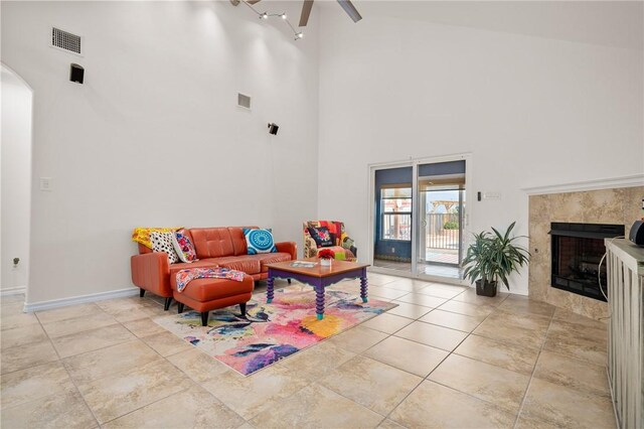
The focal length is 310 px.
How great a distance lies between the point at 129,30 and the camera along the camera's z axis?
4.21m

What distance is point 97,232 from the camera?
3.94m

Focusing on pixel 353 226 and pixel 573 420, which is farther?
pixel 353 226

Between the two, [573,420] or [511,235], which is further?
[511,235]

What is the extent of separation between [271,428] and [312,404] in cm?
29

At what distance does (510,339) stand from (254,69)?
18.5 feet

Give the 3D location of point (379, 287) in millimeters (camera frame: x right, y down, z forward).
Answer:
(883, 1113, 4770)

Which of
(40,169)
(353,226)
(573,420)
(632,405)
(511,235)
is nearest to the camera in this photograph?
(632,405)

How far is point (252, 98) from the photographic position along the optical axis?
5715mm

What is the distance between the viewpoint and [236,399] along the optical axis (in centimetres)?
186

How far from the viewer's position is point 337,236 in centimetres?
594

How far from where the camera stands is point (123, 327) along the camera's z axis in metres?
3.01

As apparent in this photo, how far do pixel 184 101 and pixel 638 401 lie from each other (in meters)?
5.45

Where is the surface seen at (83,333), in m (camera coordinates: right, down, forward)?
(-2.18, 1.09, 2.86)

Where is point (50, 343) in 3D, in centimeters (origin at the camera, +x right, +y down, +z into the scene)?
(-228, 109, 263)

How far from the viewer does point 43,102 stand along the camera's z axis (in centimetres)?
356

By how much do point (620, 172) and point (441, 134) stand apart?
92.1 inches

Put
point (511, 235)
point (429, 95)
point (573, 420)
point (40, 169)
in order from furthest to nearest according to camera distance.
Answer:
point (429, 95) > point (511, 235) > point (40, 169) > point (573, 420)

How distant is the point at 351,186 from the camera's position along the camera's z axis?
21.2 ft

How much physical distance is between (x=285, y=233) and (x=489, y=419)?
4.93 meters

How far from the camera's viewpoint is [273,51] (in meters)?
6.09

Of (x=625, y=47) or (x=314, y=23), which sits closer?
(x=625, y=47)

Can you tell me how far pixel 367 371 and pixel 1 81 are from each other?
5575 millimetres
